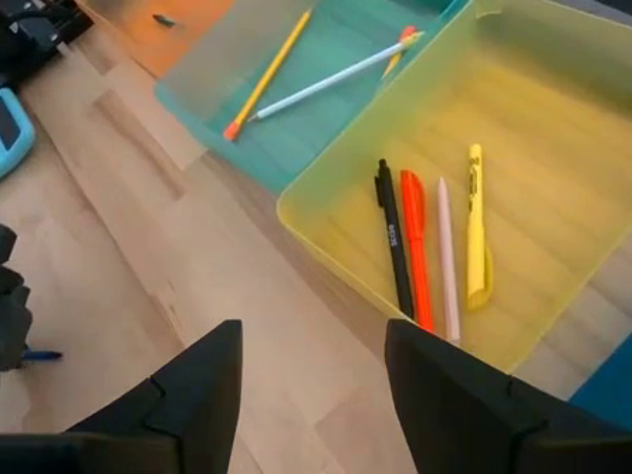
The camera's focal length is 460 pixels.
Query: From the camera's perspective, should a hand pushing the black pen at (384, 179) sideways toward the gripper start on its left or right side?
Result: Right.
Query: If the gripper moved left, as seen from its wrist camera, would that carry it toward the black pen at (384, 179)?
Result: No.
